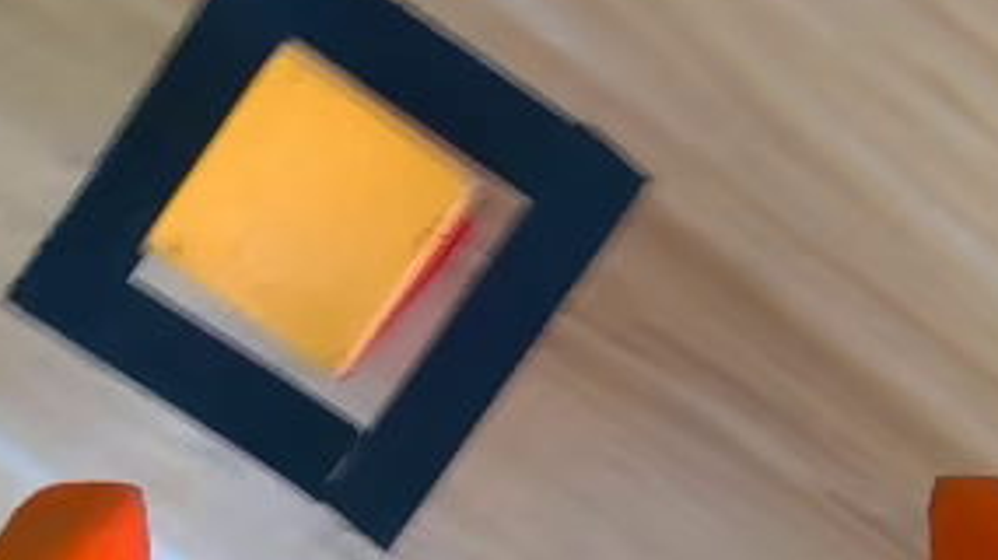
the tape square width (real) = 10.1 centimetres
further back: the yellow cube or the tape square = the tape square
